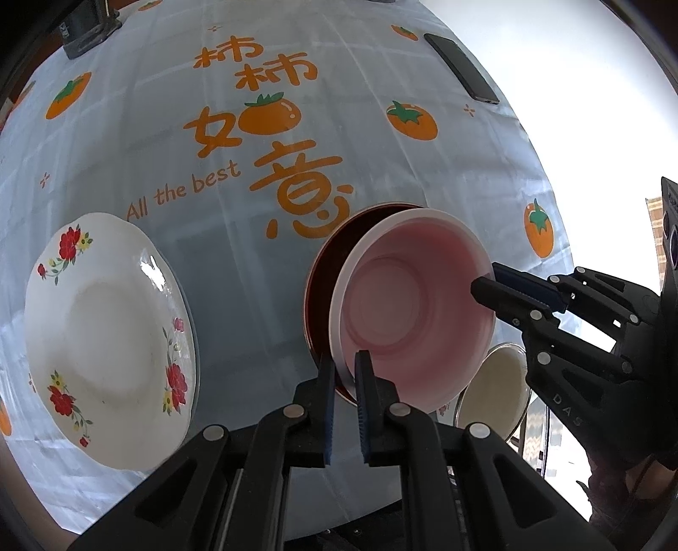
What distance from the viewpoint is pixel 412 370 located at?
173 millimetres

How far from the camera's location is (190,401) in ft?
0.401

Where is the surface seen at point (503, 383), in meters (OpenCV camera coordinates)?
(0.164, 0.093, 0.216)

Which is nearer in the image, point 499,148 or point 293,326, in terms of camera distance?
point 293,326

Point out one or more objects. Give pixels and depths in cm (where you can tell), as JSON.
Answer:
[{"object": "dark red bowl", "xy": [315, 279], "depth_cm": 13.5}, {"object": "black phone", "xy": [461, 68]}, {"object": "small cream-lined bowl", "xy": [493, 389], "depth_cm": 22.5}]

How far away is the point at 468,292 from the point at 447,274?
0.019 meters

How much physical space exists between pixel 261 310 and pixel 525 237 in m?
0.314

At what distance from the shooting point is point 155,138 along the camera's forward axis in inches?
6.21

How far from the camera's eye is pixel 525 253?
26.3 centimetres

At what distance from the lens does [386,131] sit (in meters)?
0.217

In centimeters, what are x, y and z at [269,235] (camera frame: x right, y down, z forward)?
(-5.3, -4.2, 18.3)

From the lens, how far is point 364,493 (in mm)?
192

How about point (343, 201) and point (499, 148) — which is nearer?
point (343, 201)

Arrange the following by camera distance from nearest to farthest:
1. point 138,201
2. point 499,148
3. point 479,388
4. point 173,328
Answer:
point 173,328, point 138,201, point 479,388, point 499,148

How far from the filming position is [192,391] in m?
0.123

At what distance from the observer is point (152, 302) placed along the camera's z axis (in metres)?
0.134

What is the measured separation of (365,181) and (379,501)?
30.3 cm

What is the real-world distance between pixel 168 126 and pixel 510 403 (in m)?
0.421
